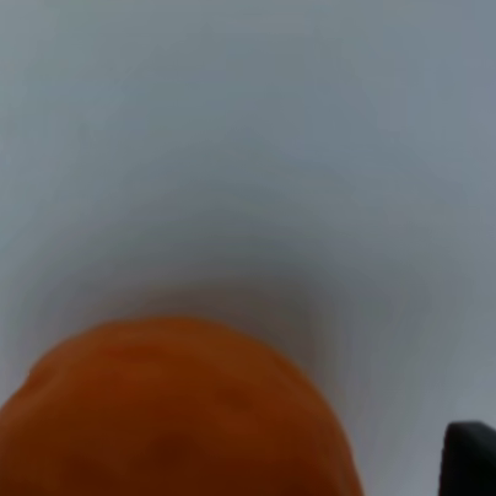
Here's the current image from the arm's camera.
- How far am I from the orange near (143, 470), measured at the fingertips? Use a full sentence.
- Right now, the orange near (143, 470) is 1.0 cm from the gripper tips.
